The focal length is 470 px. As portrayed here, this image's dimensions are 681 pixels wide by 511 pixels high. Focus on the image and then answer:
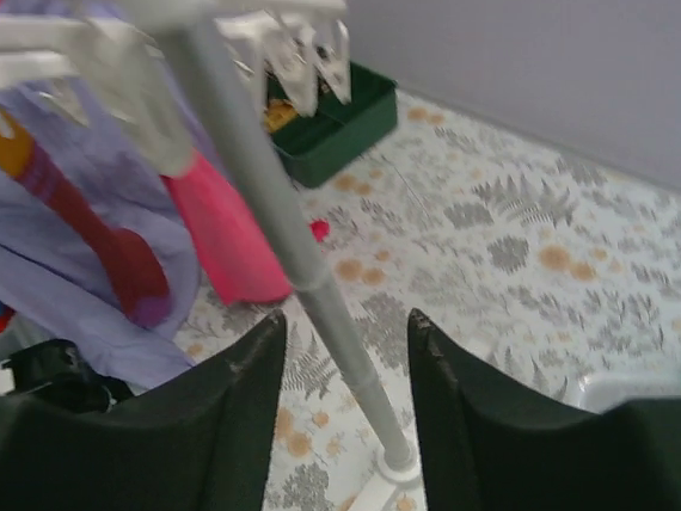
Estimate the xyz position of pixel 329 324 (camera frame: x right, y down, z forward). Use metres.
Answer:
(-0.006, 0.038, 0.261)

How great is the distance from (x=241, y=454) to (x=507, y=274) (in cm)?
59.7

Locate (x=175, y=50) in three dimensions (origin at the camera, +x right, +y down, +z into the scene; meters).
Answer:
(-0.050, -0.062, 0.141)

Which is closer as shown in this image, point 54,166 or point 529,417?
point 529,417

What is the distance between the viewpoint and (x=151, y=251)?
2.233 feet

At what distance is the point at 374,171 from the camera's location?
2.661 ft

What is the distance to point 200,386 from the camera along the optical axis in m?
0.09

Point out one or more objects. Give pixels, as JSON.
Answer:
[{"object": "dark green bin", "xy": [326, 127]}]

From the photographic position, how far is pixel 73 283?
0.63 m

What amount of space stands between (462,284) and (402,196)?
19.4cm

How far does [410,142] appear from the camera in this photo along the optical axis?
0.83 m

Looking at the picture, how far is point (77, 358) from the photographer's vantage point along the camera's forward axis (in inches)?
22.85

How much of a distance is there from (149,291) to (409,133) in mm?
513

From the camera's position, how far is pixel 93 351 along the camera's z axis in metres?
0.63

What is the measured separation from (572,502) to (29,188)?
577 millimetres

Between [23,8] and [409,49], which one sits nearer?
[23,8]

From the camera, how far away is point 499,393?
0.267 feet

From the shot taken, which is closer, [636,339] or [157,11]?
[157,11]
